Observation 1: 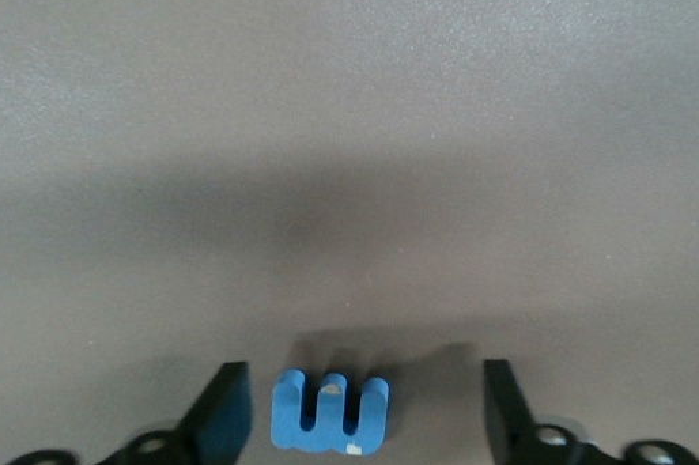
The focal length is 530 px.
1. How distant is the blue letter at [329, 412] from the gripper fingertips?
1.5cm.
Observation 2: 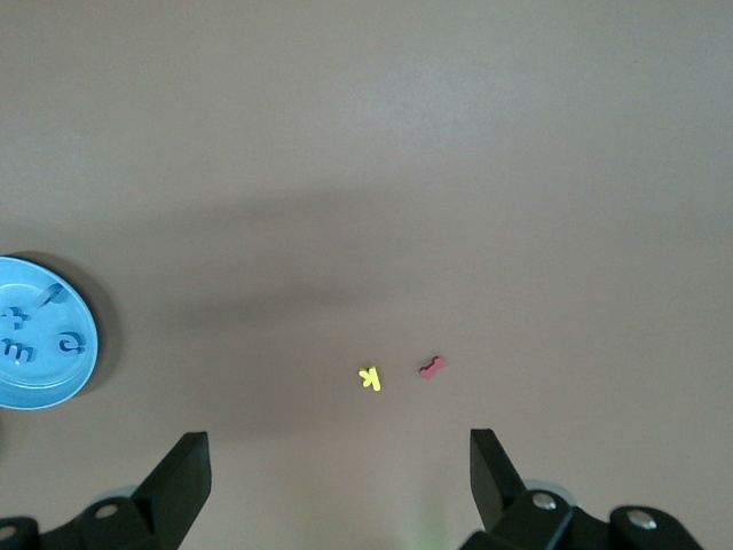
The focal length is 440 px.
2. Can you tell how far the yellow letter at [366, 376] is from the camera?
57.4cm.
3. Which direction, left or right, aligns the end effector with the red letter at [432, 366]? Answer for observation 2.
Right.
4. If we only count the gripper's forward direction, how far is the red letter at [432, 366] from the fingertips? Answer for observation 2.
40.0cm.
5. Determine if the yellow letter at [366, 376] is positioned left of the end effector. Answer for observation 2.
No.
